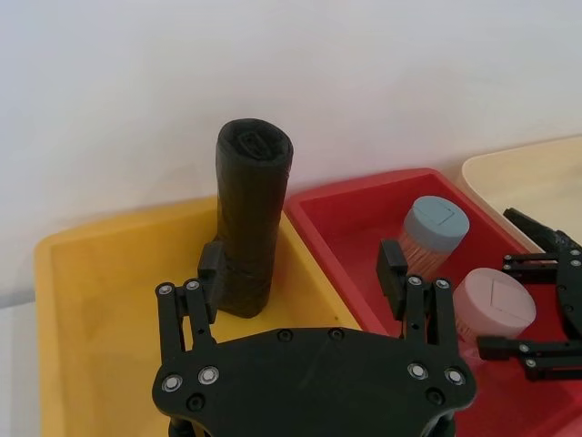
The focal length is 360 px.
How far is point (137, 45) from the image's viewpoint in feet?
0.673

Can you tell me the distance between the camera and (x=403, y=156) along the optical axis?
14.82 inches

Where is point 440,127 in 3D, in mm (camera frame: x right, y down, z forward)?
(157, -95, 371)

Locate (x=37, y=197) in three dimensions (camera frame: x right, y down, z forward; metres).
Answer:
(-0.175, -0.015, 0.246)

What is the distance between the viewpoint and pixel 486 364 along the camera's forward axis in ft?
1.005

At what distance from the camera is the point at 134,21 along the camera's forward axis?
195mm

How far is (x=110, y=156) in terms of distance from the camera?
24.7cm

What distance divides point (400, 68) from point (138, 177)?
0.228 meters

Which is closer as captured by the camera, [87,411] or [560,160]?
[87,411]

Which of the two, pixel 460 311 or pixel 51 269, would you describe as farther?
pixel 460 311

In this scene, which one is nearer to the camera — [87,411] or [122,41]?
[122,41]

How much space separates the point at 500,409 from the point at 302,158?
26.0 cm

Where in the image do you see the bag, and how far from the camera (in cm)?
(251, 218), 22.2 cm

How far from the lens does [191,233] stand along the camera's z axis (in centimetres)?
29.9

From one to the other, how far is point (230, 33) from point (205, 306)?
0.556 feet

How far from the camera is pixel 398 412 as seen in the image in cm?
9.4

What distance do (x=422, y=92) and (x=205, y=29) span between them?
206 millimetres

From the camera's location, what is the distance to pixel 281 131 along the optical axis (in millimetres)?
213
